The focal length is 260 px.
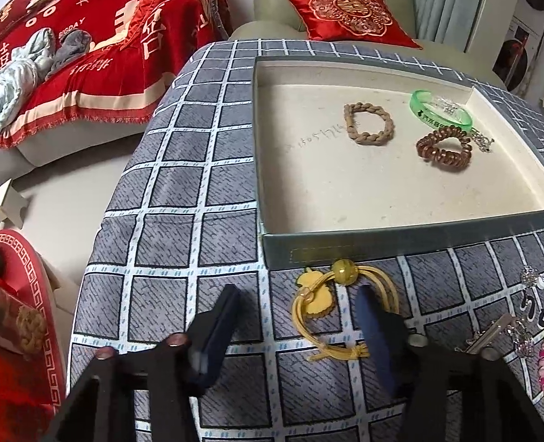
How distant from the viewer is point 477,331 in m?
0.102

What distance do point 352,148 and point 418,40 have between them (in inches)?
41.44

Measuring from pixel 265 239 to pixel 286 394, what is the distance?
72 millimetres

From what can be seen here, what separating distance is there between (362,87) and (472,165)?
0.480ft

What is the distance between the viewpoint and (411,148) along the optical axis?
184 millimetres

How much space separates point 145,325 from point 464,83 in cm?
41.3

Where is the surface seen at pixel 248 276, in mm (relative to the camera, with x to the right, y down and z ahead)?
(-12, 29, 132)

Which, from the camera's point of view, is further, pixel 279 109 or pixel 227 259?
pixel 279 109

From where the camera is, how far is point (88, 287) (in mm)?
121

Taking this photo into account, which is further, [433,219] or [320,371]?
[433,219]

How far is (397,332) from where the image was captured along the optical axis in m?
0.073

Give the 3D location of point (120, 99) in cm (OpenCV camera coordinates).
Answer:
(-52.6, -40.6, 69.5)

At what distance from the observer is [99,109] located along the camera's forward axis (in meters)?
0.702

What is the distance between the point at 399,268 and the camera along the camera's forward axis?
0.423 ft

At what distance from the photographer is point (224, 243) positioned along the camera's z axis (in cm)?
14.4

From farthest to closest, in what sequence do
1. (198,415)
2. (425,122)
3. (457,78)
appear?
(457,78) → (425,122) → (198,415)

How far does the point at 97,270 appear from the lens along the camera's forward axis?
0.127 metres
